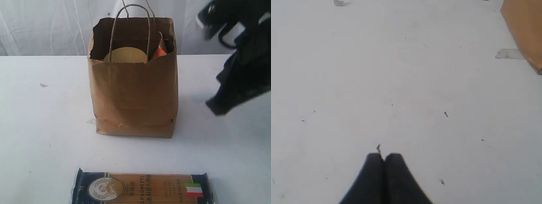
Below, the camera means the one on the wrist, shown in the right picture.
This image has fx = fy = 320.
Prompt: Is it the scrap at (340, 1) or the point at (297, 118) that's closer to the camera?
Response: The point at (297, 118)

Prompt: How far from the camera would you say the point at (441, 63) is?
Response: 0.383 metres

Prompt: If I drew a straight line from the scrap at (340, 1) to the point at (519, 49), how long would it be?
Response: 0.271 metres

